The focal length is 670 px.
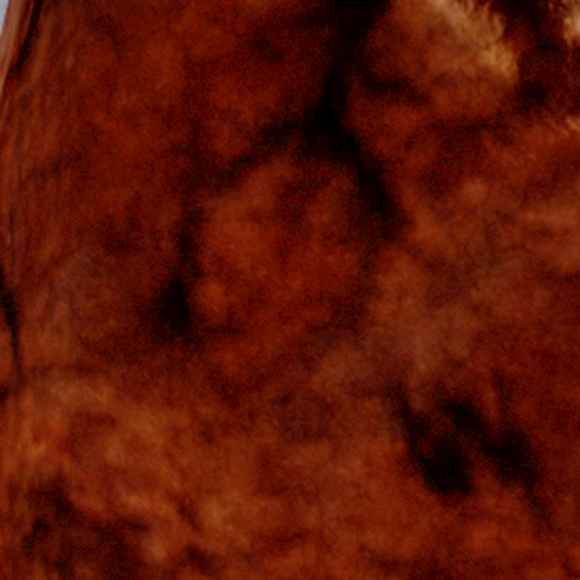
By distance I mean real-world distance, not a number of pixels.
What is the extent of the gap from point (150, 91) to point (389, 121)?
891mm

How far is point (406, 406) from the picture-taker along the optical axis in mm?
2199

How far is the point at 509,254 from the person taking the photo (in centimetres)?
207

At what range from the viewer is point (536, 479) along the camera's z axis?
85.6 inches

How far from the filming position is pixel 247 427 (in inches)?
90.5

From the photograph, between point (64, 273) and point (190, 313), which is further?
point (64, 273)

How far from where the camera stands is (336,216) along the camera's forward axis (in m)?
2.13

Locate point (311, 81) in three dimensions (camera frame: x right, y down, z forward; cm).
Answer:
(7, -66, 212)

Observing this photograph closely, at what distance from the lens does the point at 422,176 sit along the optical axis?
81.4 inches

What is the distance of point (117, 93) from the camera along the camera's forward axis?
2.46 metres

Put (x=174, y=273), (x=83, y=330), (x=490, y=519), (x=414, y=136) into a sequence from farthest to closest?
(x=83, y=330) > (x=174, y=273) > (x=490, y=519) > (x=414, y=136)

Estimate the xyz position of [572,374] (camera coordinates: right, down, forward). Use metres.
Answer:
(0.87, 0.26, 2.10)

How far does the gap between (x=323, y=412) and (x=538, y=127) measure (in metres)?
1.11

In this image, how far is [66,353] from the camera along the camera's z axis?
2.64 m

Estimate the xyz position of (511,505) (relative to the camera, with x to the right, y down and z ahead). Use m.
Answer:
(0.71, 0.69, 2.20)

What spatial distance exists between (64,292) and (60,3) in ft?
3.84

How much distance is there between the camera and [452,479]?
222 cm

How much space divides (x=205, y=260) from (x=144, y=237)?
28 centimetres

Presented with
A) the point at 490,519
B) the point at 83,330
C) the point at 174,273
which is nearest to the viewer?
the point at 490,519

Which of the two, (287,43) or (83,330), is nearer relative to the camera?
(287,43)

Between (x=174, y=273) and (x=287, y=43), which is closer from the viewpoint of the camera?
(x=287, y=43)

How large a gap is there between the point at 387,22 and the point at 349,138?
1.16ft

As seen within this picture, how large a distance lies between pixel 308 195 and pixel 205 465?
1.02 m
